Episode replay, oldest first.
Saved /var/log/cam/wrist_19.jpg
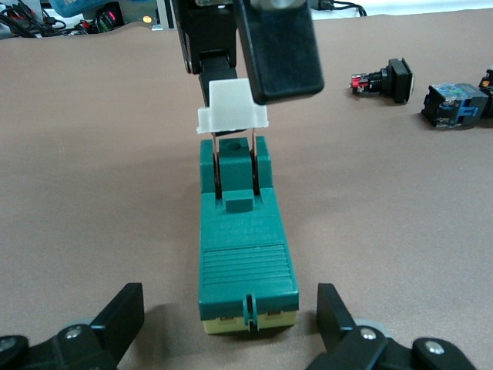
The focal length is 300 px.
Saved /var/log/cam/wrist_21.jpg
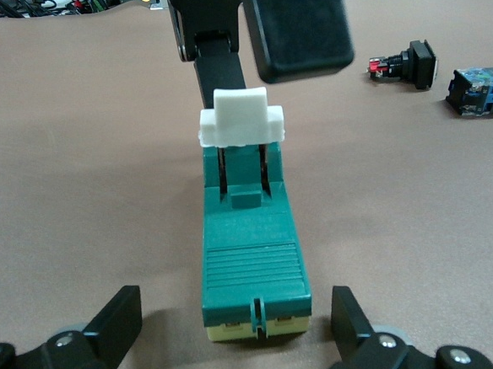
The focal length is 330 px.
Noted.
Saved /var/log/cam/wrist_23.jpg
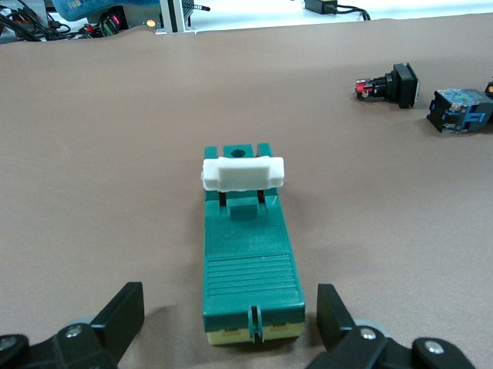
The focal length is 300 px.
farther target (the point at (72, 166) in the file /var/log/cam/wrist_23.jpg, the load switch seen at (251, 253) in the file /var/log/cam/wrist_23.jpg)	The point at (72, 166) in the file /var/log/cam/wrist_23.jpg
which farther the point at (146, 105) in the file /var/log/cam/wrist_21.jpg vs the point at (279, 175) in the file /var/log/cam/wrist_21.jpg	The point at (146, 105) in the file /var/log/cam/wrist_21.jpg
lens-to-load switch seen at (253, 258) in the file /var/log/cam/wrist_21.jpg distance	0.142 m
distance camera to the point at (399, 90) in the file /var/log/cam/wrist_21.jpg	0.327 m
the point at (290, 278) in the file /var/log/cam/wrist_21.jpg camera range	0.134 m
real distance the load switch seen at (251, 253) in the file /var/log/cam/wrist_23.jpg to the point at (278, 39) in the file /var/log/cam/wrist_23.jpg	0.519 m
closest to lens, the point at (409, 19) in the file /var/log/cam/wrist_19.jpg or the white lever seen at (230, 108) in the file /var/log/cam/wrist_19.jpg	The white lever seen at (230, 108) in the file /var/log/cam/wrist_19.jpg
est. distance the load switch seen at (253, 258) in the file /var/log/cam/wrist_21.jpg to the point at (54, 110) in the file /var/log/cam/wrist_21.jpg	0.284 m
